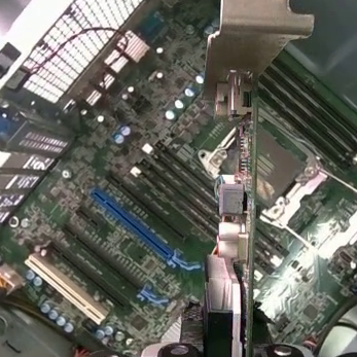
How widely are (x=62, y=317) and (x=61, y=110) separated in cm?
18.2

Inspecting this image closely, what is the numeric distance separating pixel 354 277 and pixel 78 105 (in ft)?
0.952

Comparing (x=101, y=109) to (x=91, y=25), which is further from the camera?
(x=101, y=109)

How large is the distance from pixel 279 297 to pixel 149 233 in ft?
0.431

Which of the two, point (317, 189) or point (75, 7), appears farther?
point (317, 189)

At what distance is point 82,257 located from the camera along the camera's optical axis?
1.215ft

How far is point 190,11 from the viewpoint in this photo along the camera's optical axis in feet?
1.204

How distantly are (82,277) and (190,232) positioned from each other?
106 millimetres

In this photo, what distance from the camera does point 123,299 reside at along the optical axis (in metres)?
0.365

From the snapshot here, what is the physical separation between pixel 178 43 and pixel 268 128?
0.111 meters

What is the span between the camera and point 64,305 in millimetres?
370

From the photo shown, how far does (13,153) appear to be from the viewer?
28.7cm

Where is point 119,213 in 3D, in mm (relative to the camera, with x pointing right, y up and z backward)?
(-52, -31, -358)

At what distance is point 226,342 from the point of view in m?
0.120

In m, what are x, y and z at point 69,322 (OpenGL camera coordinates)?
(-0.098, -0.130, -0.365)

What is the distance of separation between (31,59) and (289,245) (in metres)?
0.255

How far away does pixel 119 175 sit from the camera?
0.369 m

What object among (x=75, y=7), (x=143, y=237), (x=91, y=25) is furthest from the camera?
(x=143, y=237)

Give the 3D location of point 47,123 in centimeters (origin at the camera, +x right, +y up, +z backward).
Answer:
(-9.7, 4.0, -31.0)

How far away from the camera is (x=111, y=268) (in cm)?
36.1

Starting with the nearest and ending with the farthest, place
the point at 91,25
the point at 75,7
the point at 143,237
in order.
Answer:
the point at 75,7, the point at 91,25, the point at 143,237

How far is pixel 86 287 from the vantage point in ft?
1.209

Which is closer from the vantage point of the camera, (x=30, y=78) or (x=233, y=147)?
(x=30, y=78)
